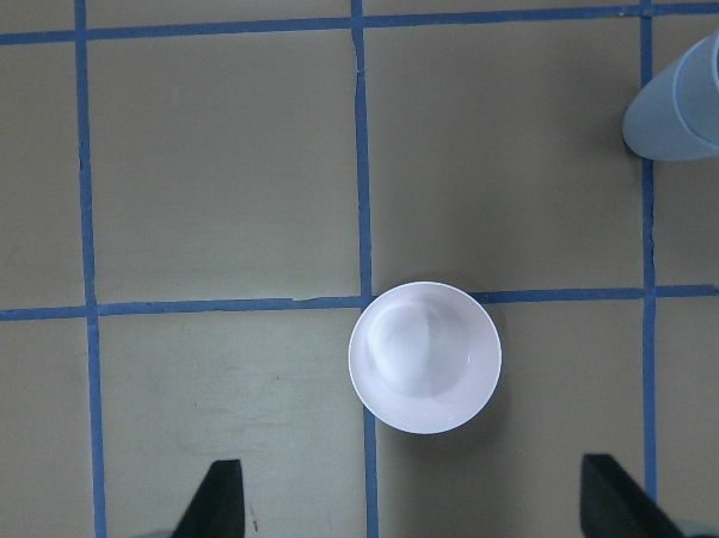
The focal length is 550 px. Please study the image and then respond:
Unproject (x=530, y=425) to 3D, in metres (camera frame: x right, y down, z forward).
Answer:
(0.148, 0.135, 0.474)

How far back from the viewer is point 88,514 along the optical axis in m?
0.49

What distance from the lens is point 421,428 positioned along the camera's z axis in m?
0.45

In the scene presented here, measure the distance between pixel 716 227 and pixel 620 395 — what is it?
16.4cm

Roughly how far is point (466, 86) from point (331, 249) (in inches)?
7.12

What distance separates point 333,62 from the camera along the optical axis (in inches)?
18.63

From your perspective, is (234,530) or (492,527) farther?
(492,527)

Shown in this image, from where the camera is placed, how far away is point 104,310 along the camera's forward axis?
0.49m

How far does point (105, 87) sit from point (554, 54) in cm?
38.7

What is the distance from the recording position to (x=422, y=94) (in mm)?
471

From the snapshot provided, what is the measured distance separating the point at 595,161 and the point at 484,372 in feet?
0.67

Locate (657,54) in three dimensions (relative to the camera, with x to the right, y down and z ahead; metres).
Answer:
(0.252, -0.182, 0.461)

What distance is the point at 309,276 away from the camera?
479 mm

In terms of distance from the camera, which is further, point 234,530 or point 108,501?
point 108,501

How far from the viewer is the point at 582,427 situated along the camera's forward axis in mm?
472

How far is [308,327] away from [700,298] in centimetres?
33.6

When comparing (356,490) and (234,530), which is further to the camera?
(356,490)

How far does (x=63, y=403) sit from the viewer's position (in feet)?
1.61

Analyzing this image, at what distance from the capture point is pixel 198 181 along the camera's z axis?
1.578ft

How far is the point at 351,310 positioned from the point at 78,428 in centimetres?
26.4

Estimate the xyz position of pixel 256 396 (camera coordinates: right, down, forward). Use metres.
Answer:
(-0.090, 0.112, 0.484)
